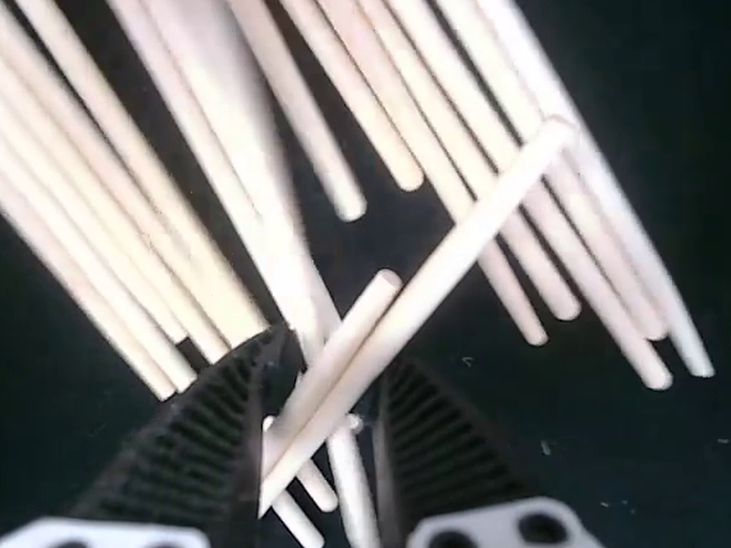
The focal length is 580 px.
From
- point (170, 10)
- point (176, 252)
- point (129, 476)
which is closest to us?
point (129, 476)

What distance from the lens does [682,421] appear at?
15.2 cm

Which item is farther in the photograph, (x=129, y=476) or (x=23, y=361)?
(x=23, y=361)

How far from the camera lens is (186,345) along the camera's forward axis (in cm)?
14.5

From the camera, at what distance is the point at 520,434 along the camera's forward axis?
0.154 metres

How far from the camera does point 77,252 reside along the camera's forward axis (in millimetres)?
133

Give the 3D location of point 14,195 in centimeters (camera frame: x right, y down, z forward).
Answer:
(-7.7, -1.7, 12.8)

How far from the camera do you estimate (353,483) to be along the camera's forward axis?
156 millimetres

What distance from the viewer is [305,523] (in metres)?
0.166

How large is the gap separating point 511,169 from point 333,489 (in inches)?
3.89

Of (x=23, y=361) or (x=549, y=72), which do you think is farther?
(x=23, y=361)

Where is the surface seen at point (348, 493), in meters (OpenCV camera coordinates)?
(-0.004, 0.059, 0.159)

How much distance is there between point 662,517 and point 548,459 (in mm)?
40

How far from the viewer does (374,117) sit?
12.1cm

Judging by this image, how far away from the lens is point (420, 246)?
0.439ft

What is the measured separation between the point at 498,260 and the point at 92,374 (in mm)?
105

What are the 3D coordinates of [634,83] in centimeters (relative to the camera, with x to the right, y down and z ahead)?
(5.4, -3.9, 11.8)

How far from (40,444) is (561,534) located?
14.0 cm

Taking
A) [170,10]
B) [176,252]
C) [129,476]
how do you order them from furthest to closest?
[176,252] → [170,10] → [129,476]

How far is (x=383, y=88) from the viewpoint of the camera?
118 millimetres

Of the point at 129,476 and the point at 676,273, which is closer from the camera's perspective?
the point at 129,476

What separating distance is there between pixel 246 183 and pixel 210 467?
0.062m

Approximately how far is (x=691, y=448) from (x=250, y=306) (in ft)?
0.400
